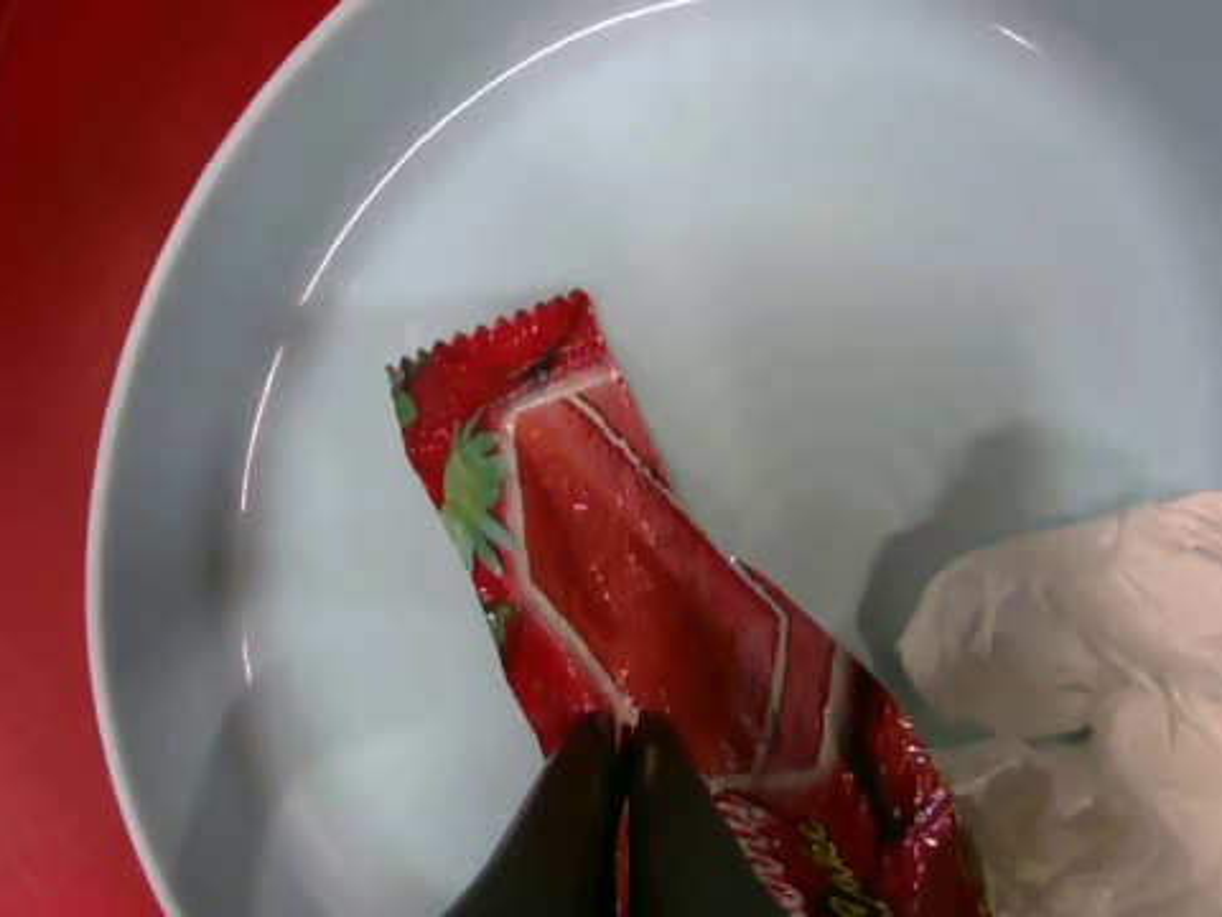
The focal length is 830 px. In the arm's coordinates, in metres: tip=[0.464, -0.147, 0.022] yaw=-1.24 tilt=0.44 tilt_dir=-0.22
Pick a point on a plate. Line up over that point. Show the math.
Plate: pixel (833, 258)
Going straight down, the gripper lands at: (596, 705)
Offset right in the picture ≈ 0.039 m
Offset up in the picture ≈ 0.062 m
Picture right, in the arm's axes = (cos(yaw), sin(yaw)) = (cos(-1.24), sin(-1.24)) = (0.325, -0.946)
Picture up, in the arm's axes = (-sin(yaw), cos(yaw)) = (0.946, 0.325)
Move = offset right × picture right + offset up × picture up = 0.039 × (0.325, -0.946) + 0.062 × (0.946, 0.325) = (0.071, -0.017) m
Target = tip + move = (0.464, -0.147) + (0.071, -0.017) = (0.535, -0.164) m
Distance to move = √(0.071² + (-0.017)²) = 0.073 m
Lined up before moving (within 0.02 m)? 0.073 ≥ 0.02, so no
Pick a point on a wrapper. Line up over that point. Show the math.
Wrapper: pixel (630, 587)
Going straight down, the gripper lands at: (596, 705)
Offset right in the picture ≈ 0.004 m
Offset up in the picture ≈ 0.015 m
Picture right, in the arm's axes = (cos(yaw), sin(yaw)) = (cos(-1.24), sin(-1.24)) = (0.325, -0.946)
Picture up, in the arm's axes = (-sin(yaw), cos(yaw)) = (0.946, 0.325)
Move = offset right × picture right + offset up × picture up = 0.004 × (0.325, -0.946) + 0.015 × (0.946, 0.325) = (0.015, 0.001) m
Target = tip + move = (0.464, -0.147) + (0.015, 0.001) = (0.479, -0.146) m
Distance to move = √(0.015² + 0.001²) = 0.015 m
Lined up before moving (within 0.02 m)? 0.015 < 0.02, so yes
